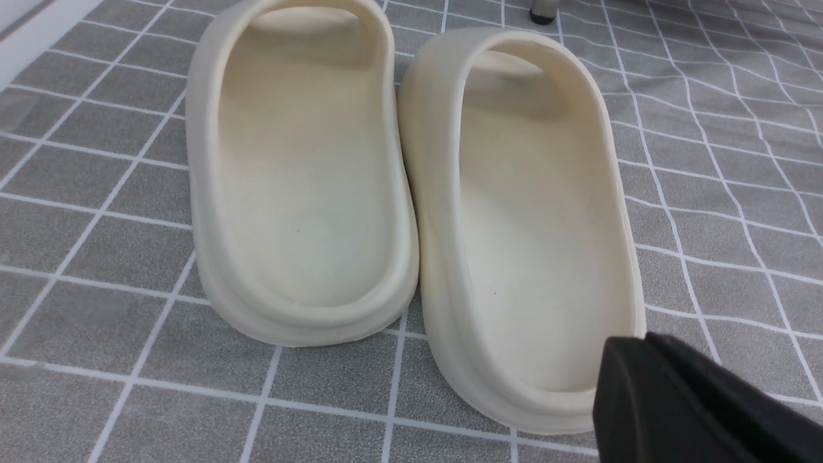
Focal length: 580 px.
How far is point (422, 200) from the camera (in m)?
0.267
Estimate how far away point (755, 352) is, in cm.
27.2
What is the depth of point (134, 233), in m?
0.258
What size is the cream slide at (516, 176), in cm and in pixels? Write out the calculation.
Actual size ≈ 17.2 cm
Opposite edges: (498, 28), (549, 435)
Apparent size = √((549 - 498)² + (435 - 28)²) = 410 px
